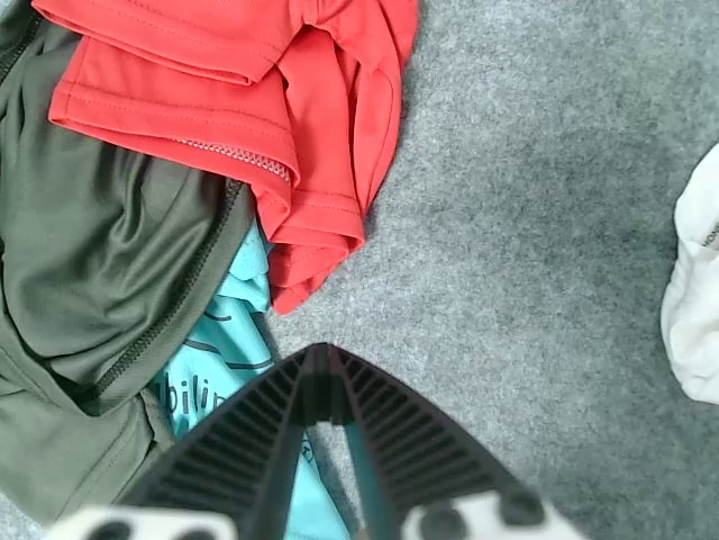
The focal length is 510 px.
Prompt: Depth to the point at (x=661, y=168), please. Round it. Spell it out.
Response: Twenty-four centimetres

Prompt: Which is the far one, the point at (x=205, y=456) or the point at (x=345, y=296)?
Response: The point at (x=345, y=296)

Prompt: So which is further, the point at (x=208, y=492) or the point at (x=518, y=113)?
Response: The point at (x=518, y=113)

